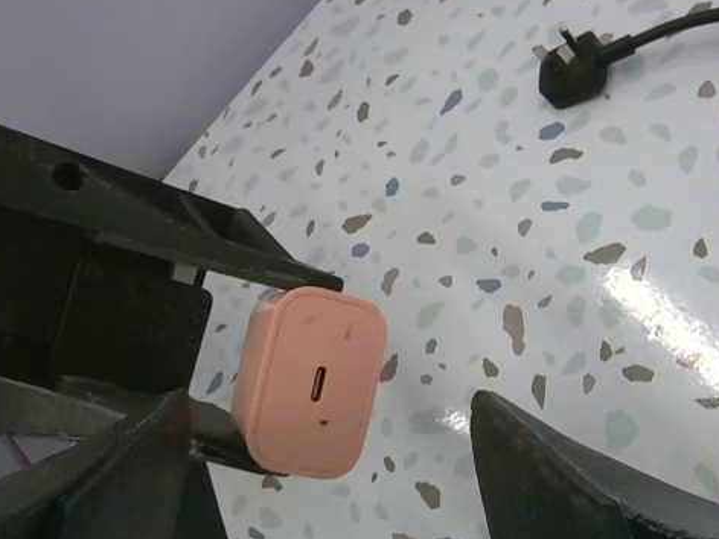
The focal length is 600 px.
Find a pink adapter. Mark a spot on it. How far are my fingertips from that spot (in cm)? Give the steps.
Where the fingertips would meet: pixel (329, 405), depth ~ 14.9 cm
Pink adapter: pixel (314, 340), depth ~ 13.7 cm
Forward = object depth - fingertip depth = 13.7 - 14.9 = -1.2 cm
Right of the fingertips ~ -0.3 cm
Down from the fingertips ~ -1.6 cm
Distance = sqrt(forward**2 + right**2 + down**2) = sqrt((-1.2)**2 + (-0.3)**2 + (-1.6)**2) = 2.0 cm
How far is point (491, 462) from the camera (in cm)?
12.9
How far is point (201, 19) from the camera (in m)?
0.610
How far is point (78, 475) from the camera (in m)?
0.091
